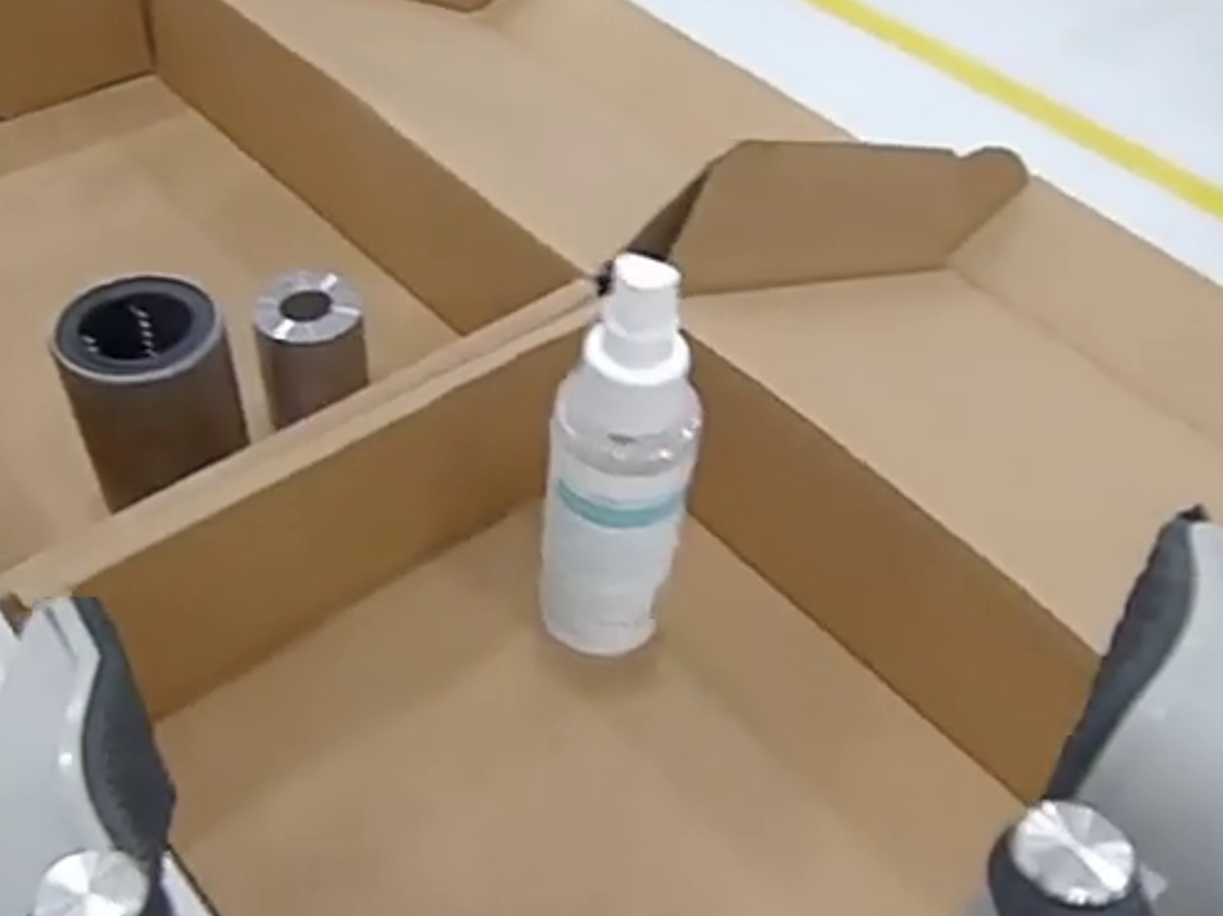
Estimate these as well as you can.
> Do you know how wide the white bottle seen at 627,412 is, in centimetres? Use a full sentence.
Measured across, the white bottle seen at 627,412 comes to 3.9 centimetres.
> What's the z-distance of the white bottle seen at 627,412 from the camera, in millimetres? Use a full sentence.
Looking through the camera, the white bottle seen at 627,412 is about 302 millimetres away.
